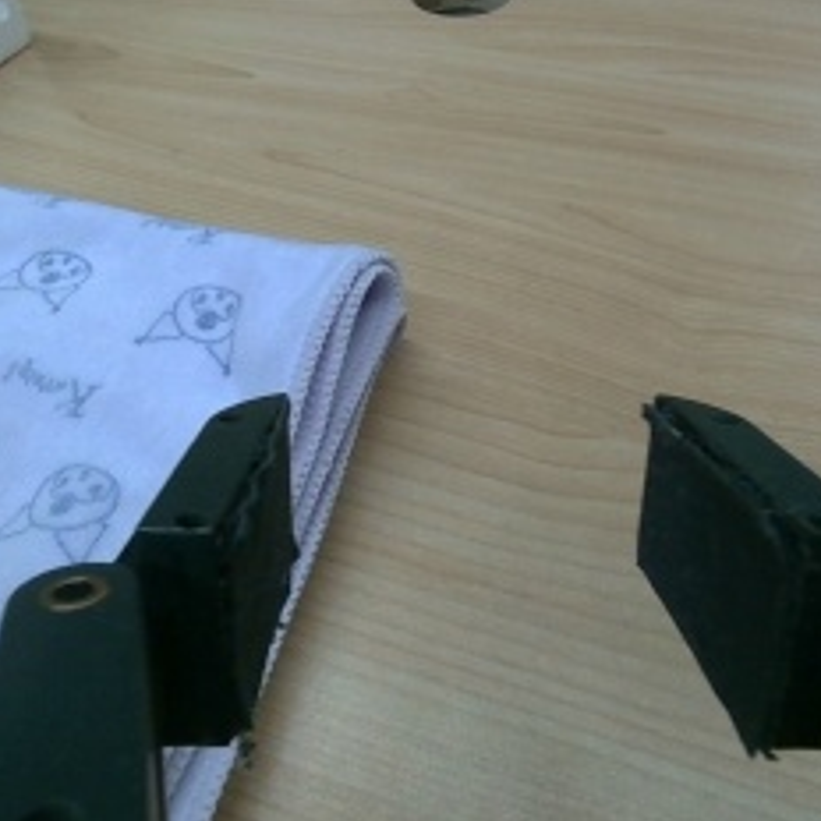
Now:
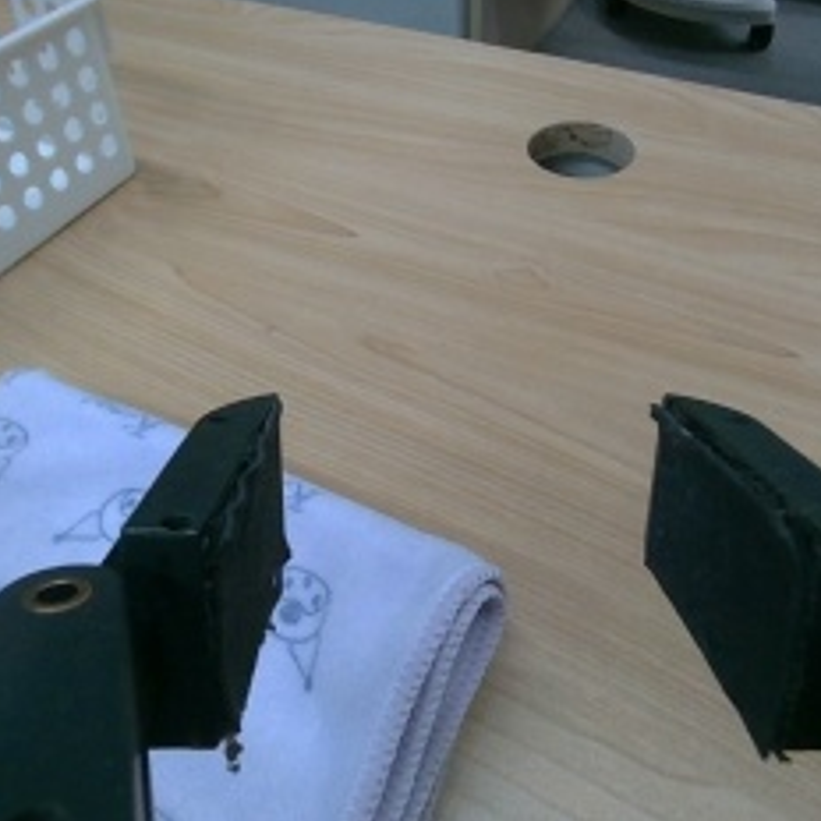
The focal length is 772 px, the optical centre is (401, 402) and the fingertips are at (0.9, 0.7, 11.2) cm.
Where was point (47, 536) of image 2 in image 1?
out of view
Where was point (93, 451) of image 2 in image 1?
[7, 222]
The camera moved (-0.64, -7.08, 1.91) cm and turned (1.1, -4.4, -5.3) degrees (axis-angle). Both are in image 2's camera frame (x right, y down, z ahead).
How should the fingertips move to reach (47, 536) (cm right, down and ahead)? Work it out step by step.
In image 1: out of view, so can't triangulate
Estimated depth ≈ 19.7 cm
Right of the camera = (x − centre x) × depth / focal length = (47 − 401) × 19.7 / 772 = -9.0 cm
Down from the camera = (y − centre y) × depth / focal length = (536 − 402) × 19.7 / 772 = 3.4 cm
Offset = (right, down, depth) − fingertips = (-9.0, 3.4, 19.7) − (0.9, 0.7, 11.2) = (-9.9, 2.7, 8.5) cm
Between the fingers? no
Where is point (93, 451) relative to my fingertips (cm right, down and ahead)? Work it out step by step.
In image 1: (7, 222)
Lens distortion: small
With the camera's turn undone = (7, 222) rotated by (-1.1, 4.4, 5.3) degrees = (97, 212)
Disparity in y = 212 − 451 = -239 px
Pixels from centre = 212 − 402 = -190 px
Depth = (focal length × move down − pixels from centre × move ahead) / disparity = (772 × (-7.08) − (-190) × 1.91) / (-239) = (-5465.76 − (-362.9)) / (-239) = -5102.86 / (-239) = 21.4 cm
Right of the camera = (x − centre x) × depth / focal length = (93 − 401) × 21.4 / 772 = -8.5 cm
Down from the camera = (y − centre y) × depth / focal length = (451 − 402) × 21.4 / 772 = 1.4 cm
Offset = (right, down, depth) − fingertips = (-8.5, 1.4, 21.4) − (0.9, 0.7, 11.2) = (-9.4, 0.7, 10.2) cm
Between the fingers? no
